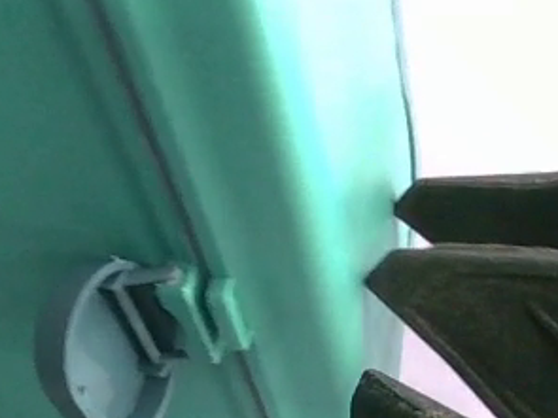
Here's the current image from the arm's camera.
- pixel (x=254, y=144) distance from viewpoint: 14.0 centimetres
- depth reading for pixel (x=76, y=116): 13.8 centimetres
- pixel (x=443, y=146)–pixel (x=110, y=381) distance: 54.2 centimetres
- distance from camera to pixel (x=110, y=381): 16.2 centimetres
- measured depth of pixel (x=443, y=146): 66.8 centimetres
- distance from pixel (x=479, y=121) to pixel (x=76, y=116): 56.0 centimetres
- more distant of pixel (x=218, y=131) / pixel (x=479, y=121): pixel (x=479, y=121)
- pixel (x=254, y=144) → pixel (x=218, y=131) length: 0.7 centimetres
